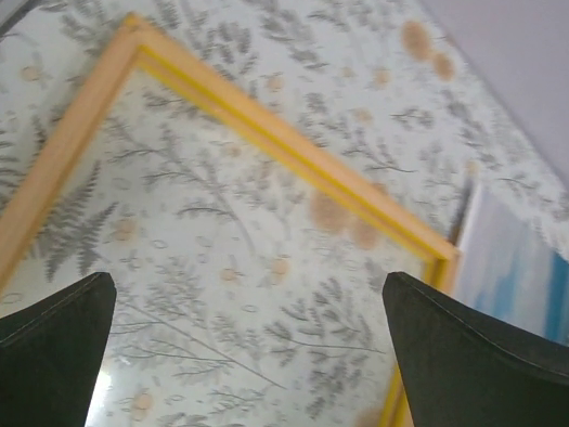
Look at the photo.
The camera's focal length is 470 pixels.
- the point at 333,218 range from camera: 14.8 inches
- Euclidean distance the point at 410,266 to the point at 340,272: 3.1 inches
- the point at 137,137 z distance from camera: 11.7 inches
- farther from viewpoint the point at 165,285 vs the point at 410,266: the point at 410,266
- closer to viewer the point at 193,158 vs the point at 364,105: the point at 193,158
